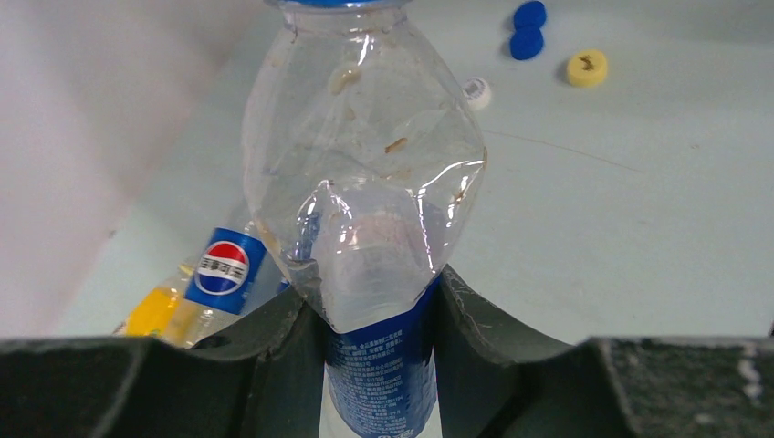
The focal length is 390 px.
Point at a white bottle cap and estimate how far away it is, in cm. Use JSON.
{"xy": [476, 90], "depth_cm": 36.0}
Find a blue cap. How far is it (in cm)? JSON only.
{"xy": [528, 36], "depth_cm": 35.4}
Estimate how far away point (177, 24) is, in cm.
57.9
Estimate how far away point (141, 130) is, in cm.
59.1
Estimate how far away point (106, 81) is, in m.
0.54
